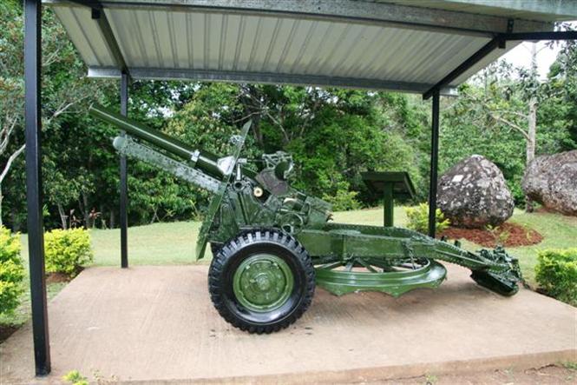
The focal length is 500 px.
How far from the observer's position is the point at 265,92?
1795 centimetres

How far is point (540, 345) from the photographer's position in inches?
164

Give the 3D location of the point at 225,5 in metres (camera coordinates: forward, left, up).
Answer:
(3.97, 0.50, 1.49)

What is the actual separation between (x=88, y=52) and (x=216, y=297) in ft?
11.1

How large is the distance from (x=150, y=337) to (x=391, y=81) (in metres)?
4.58

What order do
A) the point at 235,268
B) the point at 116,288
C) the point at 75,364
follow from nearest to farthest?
the point at 75,364
the point at 235,268
the point at 116,288

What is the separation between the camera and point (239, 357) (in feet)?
12.6

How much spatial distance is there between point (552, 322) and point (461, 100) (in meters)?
13.8

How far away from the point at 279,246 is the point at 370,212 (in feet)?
34.5

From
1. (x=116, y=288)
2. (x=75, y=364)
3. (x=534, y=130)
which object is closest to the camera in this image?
(x=75, y=364)

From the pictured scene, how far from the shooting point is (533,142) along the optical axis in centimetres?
1475

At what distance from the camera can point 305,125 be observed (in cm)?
1814

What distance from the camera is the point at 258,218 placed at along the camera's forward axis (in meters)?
4.80

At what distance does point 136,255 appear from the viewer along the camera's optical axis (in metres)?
8.59

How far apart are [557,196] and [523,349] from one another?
26.2ft

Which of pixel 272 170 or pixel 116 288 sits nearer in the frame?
pixel 272 170

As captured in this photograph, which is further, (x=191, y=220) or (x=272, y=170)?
(x=191, y=220)

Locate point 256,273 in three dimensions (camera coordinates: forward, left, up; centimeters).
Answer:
(437, 28, -71)

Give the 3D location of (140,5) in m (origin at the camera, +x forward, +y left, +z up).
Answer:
(4.27, 1.27, 1.60)

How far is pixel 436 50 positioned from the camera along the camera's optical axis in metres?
5.70

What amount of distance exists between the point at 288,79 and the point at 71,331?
13.1 feet

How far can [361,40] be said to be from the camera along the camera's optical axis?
5.40m

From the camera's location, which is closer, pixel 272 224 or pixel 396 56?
pixel 272 224
